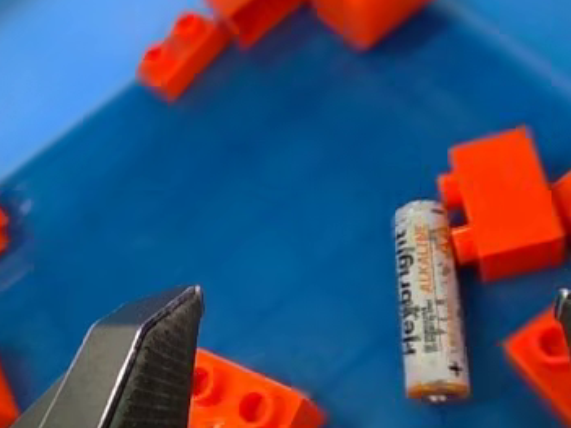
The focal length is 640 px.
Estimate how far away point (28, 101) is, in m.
0.218
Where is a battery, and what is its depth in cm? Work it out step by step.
Pixel: (430, 300)
Opposite edges: (418, 200), (439, 401)
Size in pixels = √((439 − 418)² + (401 − 200)²) = 202 px
Actual size ≈ 5.0 cm
Distance = focal length × actual size ÷ size in pixels = 640 × 5.0 ÷ 202 = 15.8 cm
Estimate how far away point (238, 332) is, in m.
0.174
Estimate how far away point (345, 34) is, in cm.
20.4
